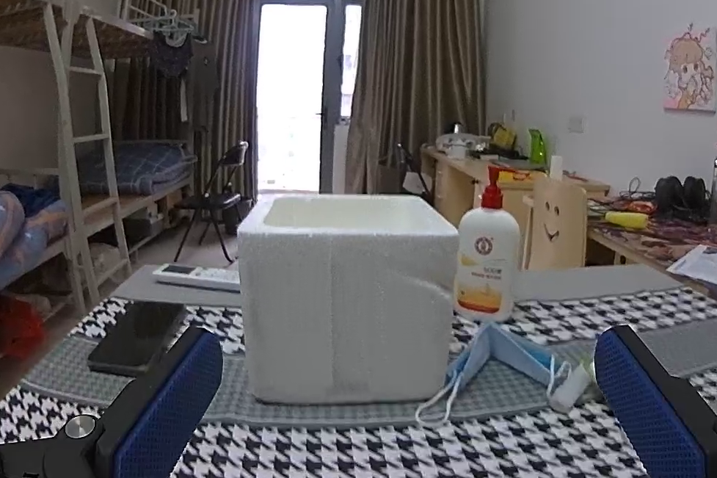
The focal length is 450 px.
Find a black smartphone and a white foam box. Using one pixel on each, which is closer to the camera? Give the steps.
Black smartphone: at (140, 337), depth ≈ 42.2 cm
White foam box: at (344, 281), depth ≈ 35.1 cm
Compare the depths: 35.1 < 42.2
Closer to the camera: white foam box
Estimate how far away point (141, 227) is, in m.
2.818
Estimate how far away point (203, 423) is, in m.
0.322
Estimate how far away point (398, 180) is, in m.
3.539
